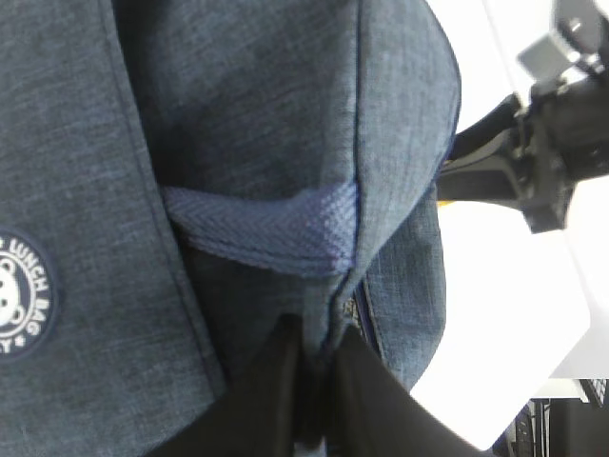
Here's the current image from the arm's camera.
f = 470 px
the spot at (566, 435) or the spot at (500, 32) farther away	spot at (566, 435)
depth to the spot at (221, 410) (millimeters)	74
depth at the spot at (517, 405) (millimeters)	479
sensor-to-spot at (463, 300) distance (millimeters)	477
depth of the spot at (451, 279) (millimeters)	477
